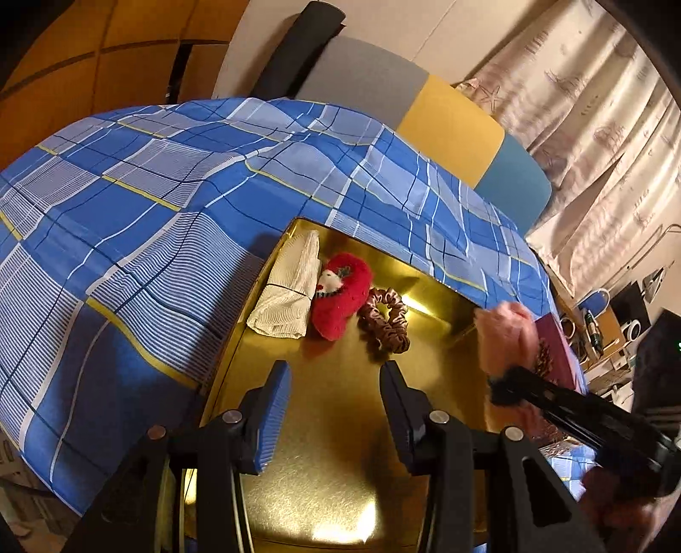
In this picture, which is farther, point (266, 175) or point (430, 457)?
point (266, 175)

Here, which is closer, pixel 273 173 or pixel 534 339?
pixel 534 339

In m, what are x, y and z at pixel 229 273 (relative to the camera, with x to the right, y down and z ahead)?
(-0.100, -0.023, 0.234)

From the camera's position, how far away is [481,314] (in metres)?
0.17

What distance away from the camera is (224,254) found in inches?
9.53

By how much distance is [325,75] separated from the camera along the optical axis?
0.68 meters

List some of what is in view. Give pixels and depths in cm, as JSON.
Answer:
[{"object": "blue plaid bedspread", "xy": [179, 204], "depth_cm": 26.0}]

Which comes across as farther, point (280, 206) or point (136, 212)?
point (280, 206)

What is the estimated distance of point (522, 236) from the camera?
96.0 centimetres

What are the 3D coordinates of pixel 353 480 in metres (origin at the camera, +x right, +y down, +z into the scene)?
(0.015, 0.145, 0.169)

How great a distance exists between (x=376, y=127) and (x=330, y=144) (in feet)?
0.67

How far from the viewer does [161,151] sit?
0.30 metres

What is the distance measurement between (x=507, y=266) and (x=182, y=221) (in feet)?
2.55

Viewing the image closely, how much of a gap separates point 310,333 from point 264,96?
1.03 meters

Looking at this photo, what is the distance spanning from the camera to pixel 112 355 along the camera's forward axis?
136 mm

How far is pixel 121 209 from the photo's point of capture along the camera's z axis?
218mm

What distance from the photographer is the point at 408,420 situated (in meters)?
0.08

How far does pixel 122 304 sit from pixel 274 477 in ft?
0.58
